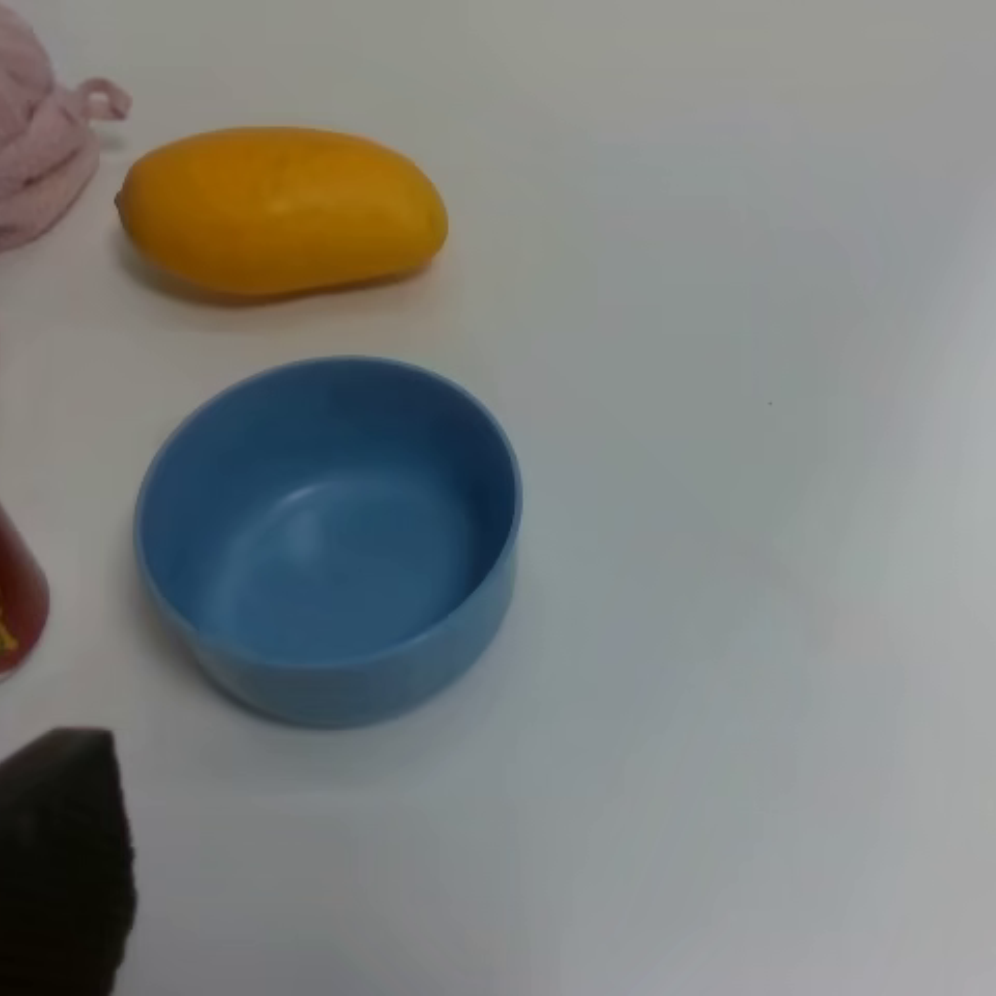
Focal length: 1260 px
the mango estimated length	12 cm
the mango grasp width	6 cm
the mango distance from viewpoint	46 cm
